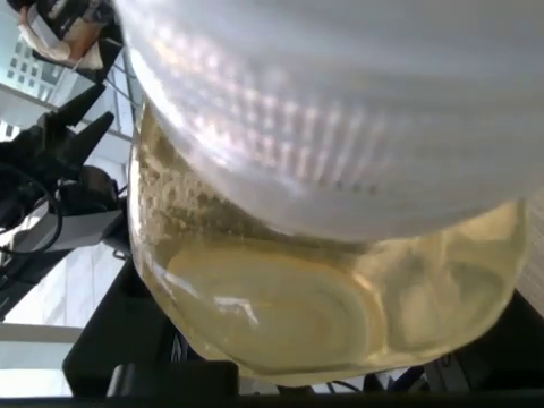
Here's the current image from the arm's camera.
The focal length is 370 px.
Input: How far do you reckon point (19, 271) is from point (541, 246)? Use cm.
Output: 55.8cm
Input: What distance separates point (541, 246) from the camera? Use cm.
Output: 32.0cm
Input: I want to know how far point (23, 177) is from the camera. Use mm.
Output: 423mm
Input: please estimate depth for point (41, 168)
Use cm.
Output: 43.6cm
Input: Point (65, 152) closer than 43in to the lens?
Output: yes
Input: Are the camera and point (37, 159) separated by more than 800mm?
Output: no
